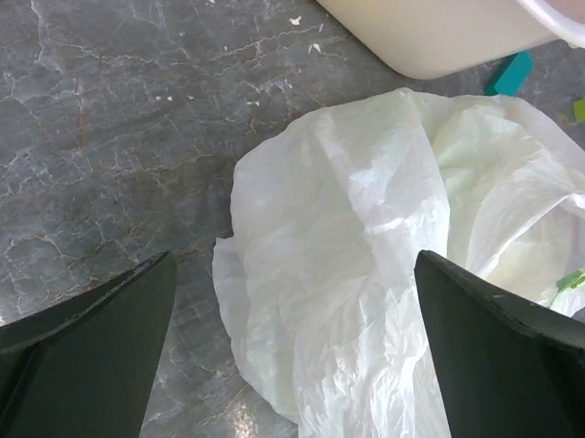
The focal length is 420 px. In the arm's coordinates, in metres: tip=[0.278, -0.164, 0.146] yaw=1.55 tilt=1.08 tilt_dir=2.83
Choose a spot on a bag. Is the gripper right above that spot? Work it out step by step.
Bag: pixel (406, 172)
Where the gripper would land: (199, 261)
Offset right in the picture: about 0.075 m
Offset up in the picture: about 0.045 m
Picture right, in the arm's axes = (cos(yaw), sin(yaw)) = (cos(1.55), sin(1.55)) = (0.021, 1.000)
Picture up, in the arm's axes = (-sin(yaw), cos(yaw)) = (-1.000, 0.021)
Move = offset right * picture right + offset up * picture up = 0.075 * (0.021, 1.000) + 0.045 * (-1.000, 0.021) = (-0.043, 0.076) m
Goal = tip + move = (0.278, -0.164) + (-0.043, 0.076) = (0.235, -0.088) m
Distance to move = sqrt((-0.043)^2 + 0.076^2) = 0.087 m
Lined up (within 0.02 m)? 0.087 >= 0.02, so no
